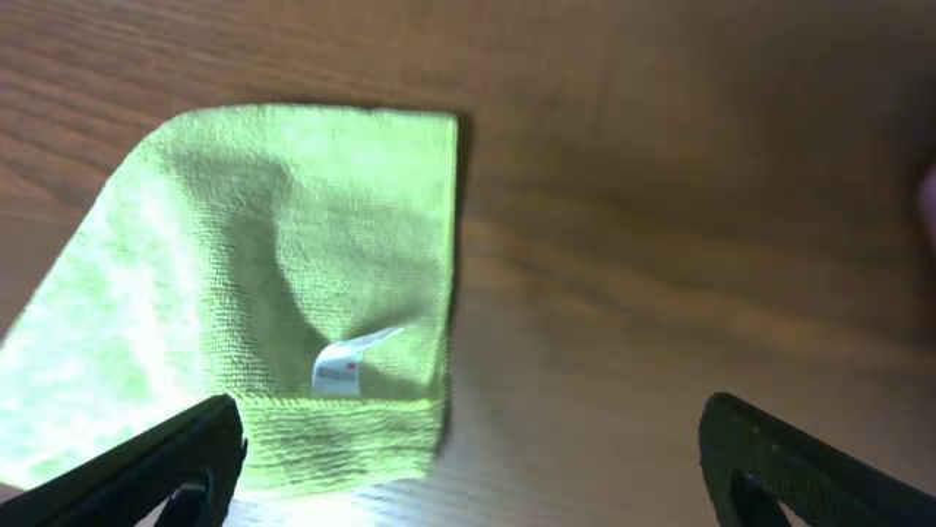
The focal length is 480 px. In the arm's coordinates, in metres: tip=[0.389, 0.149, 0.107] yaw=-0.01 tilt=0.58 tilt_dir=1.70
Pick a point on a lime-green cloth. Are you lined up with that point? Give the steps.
Lime-green cloth: at (258, 249)
Spot straight below the gripper: (489, 379)
Offset right in the image: about -0.097 m
Offset up in the image: about 0.055 m
Image right, in the arm's axes = (cos(yaw), sin(yaw)) = (cos(-0.01), sin(-0.01)) = (1.000, -0.010)
Image up, in the arm's axes = (-sin(yaw), cos(yaw)) = (0.010, 1.000)
Move = offset right * image right + offset up * image up = -0.097 * (1.000, -0.010) + 0.055 * (0.010, 1.000) = (-0.096, 0.056) m
New position = tip + move = (0.389, 0.149) + (-0.096, 0.056) = (0.293, 0.205) m
Distance to move = sqrt((-0.096)^2 + 0.056^2) = 0.111 m
Lined up (within 0.02 m)? 0.111 >= 0.02, so no
